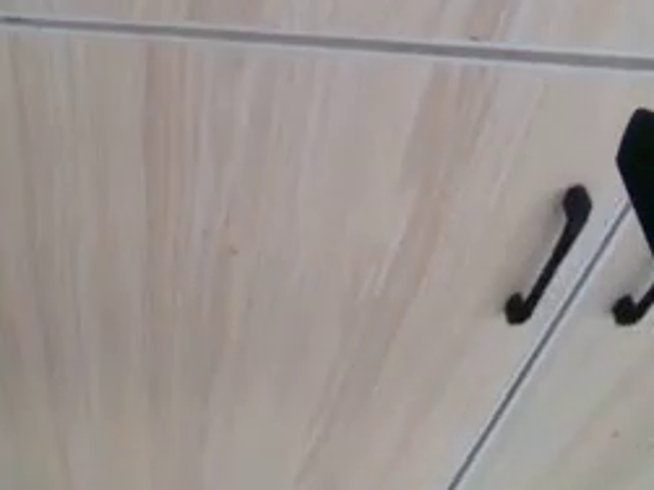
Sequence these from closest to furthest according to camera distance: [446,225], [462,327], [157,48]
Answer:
[157,48] < [446,225] < [462,327]

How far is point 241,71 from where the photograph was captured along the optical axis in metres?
0.457

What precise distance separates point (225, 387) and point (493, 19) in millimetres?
451

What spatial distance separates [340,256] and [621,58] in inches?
9.16

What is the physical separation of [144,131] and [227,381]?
1.113 feet

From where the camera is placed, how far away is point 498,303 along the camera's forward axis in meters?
0.689

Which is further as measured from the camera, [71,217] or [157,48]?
[71,217]

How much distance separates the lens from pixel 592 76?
0.490 meters

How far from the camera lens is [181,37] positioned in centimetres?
43.3

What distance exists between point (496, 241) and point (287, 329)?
0.186 metres

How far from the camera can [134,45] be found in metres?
0.433

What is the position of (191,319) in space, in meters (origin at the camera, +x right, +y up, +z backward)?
(-0.107, -0.058, -0.676)

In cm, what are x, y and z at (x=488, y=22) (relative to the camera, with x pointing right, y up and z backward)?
(8.3, 11.6, -44.6)

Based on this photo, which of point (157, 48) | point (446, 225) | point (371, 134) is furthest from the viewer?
point (446, 225)

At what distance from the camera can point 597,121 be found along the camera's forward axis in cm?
52.3

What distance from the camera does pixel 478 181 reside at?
559 mm

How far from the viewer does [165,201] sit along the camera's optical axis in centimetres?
54.8

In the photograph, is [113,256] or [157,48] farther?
[113,256]

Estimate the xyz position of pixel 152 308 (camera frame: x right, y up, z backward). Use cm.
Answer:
(-13.5, -4.9, -66.0)

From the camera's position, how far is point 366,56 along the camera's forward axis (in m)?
0.458

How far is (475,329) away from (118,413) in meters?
0.341

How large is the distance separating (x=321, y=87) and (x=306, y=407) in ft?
1.414

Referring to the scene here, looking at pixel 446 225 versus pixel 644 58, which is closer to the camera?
pixel 644 58
